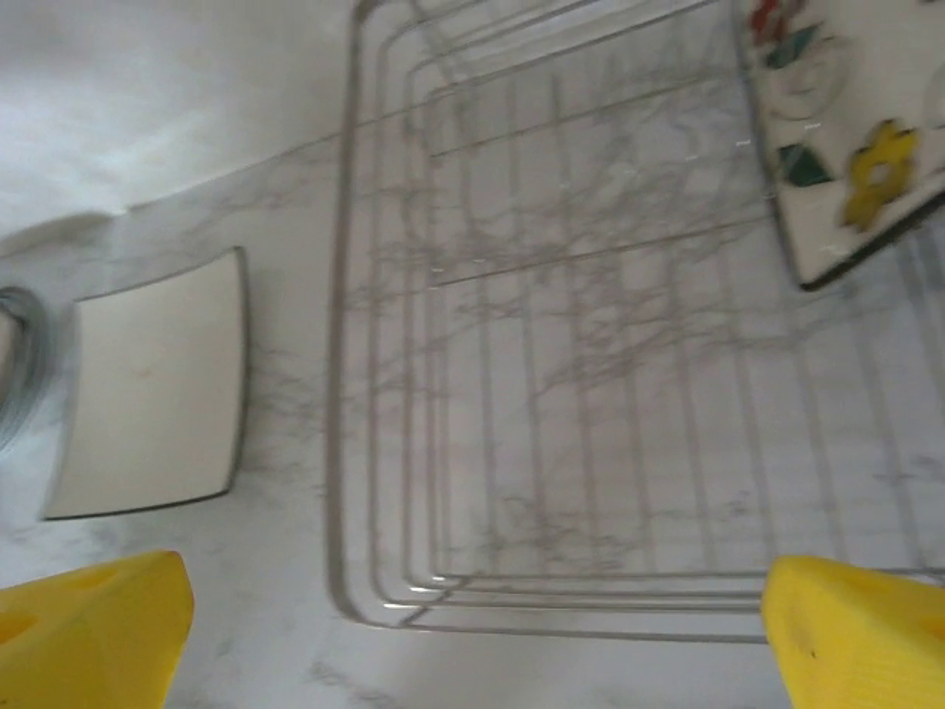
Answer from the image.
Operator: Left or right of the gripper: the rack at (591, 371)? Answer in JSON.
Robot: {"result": "right"}
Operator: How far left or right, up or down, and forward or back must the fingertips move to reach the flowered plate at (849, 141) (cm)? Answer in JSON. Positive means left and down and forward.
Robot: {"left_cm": -18.2, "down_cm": -5.1, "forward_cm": 23.3}
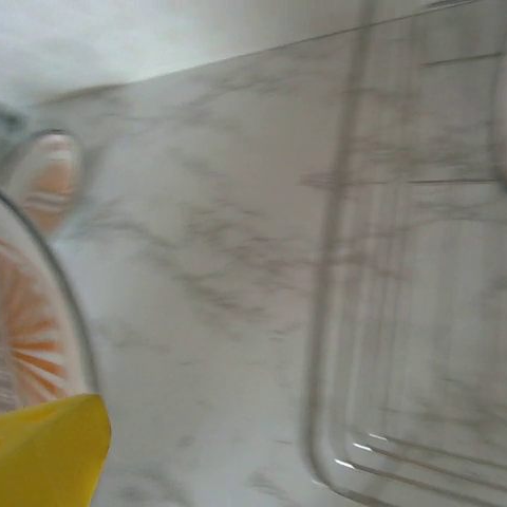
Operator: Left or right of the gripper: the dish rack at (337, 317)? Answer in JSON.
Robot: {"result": "right"}
